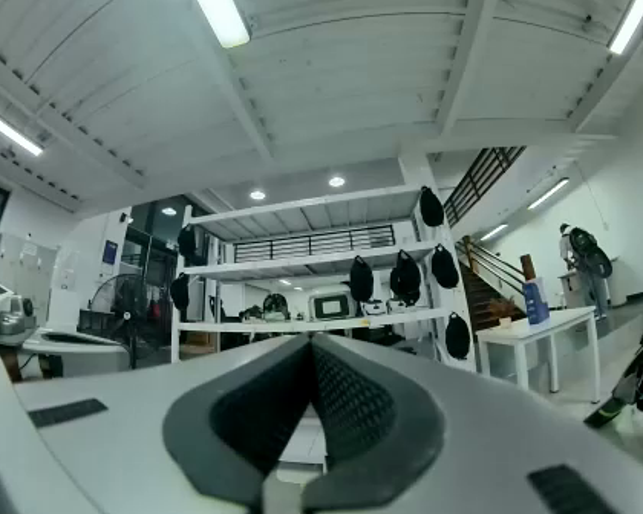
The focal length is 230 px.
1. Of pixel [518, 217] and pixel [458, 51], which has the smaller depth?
pixel [458, 51]
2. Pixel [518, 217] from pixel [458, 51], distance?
4.87 m or so.
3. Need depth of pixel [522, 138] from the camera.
The depth is 2.05 m.
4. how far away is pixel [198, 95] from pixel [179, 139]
Just about 0.70 m.
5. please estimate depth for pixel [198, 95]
The depth is 1.60 m.
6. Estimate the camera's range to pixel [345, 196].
1.60 m from the camera.
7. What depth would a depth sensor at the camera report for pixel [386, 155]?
Approximately 2.36 m.
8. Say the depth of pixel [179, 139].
Approximately 2.09 m.
